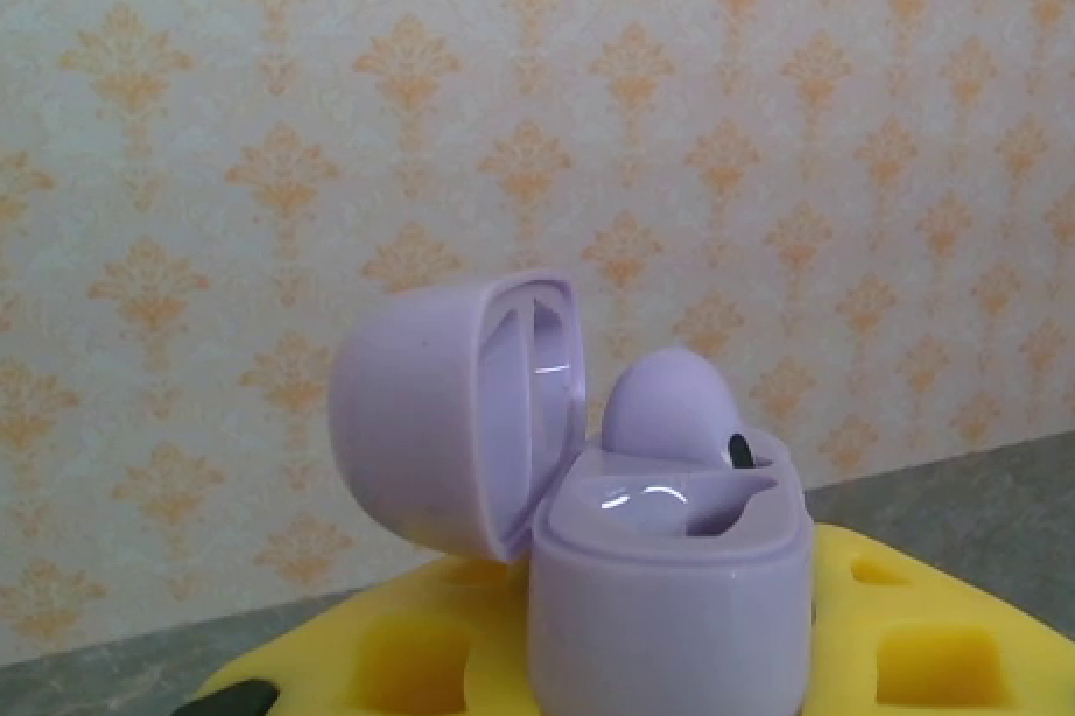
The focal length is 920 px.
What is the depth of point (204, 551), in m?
0.56
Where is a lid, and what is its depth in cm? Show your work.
Location: (458, 381)
Edges: (457, 285), (457, 551)
Apparent size = 551 - 285 = 266 px
True size ~ 1.9 cm
Depth = focal length * true size / apparent size = 920 * 1.9 / 266 = 6.6 cm
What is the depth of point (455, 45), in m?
0.54
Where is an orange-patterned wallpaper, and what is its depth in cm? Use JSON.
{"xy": [759, 8], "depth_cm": 62.1}
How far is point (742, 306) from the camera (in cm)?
68.7
